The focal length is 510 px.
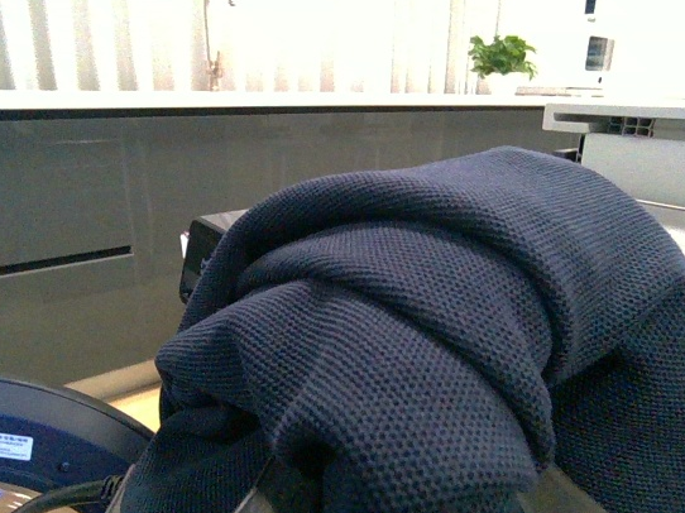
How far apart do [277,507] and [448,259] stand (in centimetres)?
3.8

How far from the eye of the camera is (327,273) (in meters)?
0.07

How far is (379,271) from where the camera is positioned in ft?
0.22

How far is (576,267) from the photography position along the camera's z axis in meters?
0.07

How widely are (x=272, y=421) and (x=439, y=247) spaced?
0.03m

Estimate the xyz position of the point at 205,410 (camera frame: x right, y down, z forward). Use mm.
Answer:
(-27, 30, 98)

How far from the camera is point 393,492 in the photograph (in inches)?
2.20

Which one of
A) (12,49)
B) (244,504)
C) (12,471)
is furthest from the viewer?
(12,49)

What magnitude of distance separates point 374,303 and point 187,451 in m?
0.06

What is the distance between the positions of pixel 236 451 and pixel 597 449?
0.07m

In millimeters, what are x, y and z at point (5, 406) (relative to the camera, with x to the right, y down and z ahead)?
(-291, 130, 427)

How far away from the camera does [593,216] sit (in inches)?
3.28

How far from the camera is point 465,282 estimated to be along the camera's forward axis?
0.07 m

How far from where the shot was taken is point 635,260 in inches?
3.26

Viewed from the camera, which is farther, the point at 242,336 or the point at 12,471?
the point at 12,471

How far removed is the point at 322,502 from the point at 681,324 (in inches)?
2.64

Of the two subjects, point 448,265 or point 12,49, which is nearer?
point 448,265

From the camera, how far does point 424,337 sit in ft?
0.21

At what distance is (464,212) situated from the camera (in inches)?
2.79

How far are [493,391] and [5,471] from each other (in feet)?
1.63

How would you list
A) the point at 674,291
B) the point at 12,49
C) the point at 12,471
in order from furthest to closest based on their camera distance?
the point at 12,49, the point at 12,471, the point at 674,291

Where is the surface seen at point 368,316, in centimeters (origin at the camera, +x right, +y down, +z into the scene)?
(0.3, 0.8, 6.5)

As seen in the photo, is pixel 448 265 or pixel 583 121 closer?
pixel 448 265
